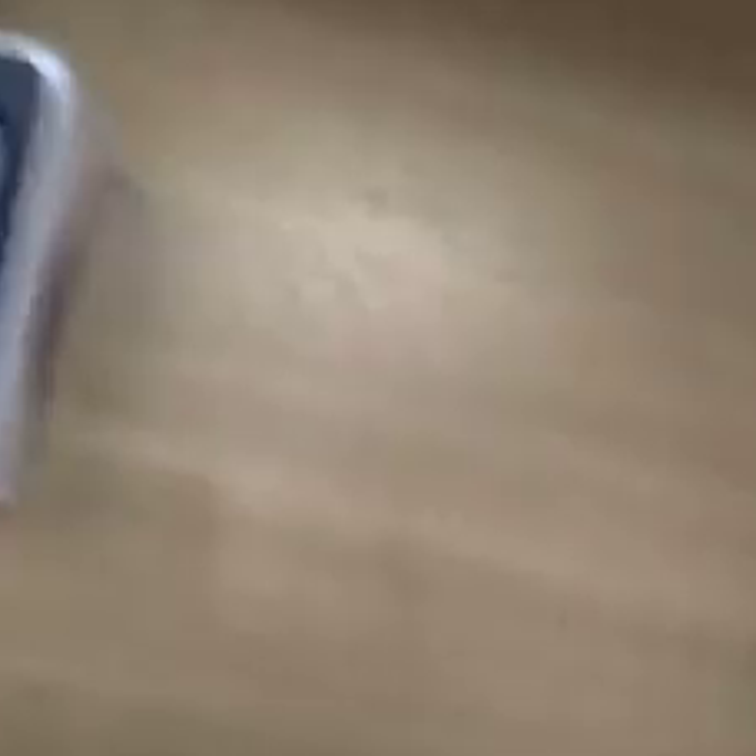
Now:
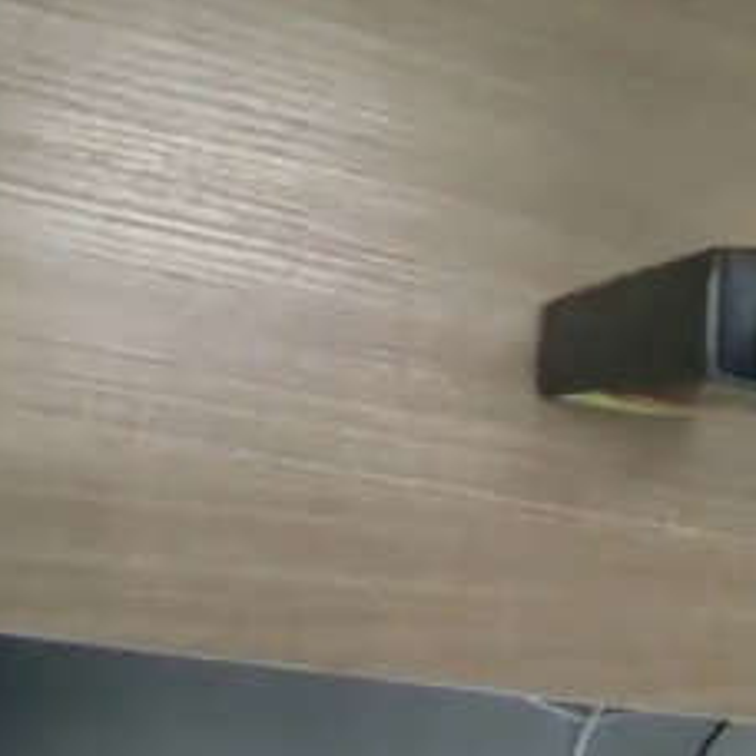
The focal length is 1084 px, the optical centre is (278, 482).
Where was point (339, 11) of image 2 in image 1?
[612, 281]
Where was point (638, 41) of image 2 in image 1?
out of view
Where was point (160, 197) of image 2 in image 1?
[410, 468]
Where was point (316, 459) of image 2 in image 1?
[544, 748]
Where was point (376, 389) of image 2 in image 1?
[614, 678]
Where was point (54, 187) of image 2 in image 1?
[303, 454]
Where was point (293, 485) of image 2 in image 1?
out of view
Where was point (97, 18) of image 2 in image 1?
[363, 283]
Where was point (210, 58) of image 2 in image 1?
[474, 326]
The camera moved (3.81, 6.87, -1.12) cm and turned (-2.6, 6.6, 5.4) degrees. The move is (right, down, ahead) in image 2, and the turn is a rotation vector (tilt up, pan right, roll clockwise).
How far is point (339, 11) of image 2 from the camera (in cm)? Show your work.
Same point in image 1: (612, 281)
Lens distortion: small
Without the rotation = (612, 281) rotated by (2.6, -6.6, -5.4) degrees = (460, 212)
Shift in y = 212 - 11 = 201 px
Pixels from centre = 212 - 482 = -270 px
Depth = (focal length * move down - pixels from centre * move ahead) / shift = (1084 * 6.87 - (-270) * (-1.12)) / 201 = (7447.08 - 302.4) / 201 = 7144.68 / 201 = 35.5 cm
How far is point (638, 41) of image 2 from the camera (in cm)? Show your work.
Same point in image 1: out of view, so can't triangulate
Depth by eye ~ 38.4 cm
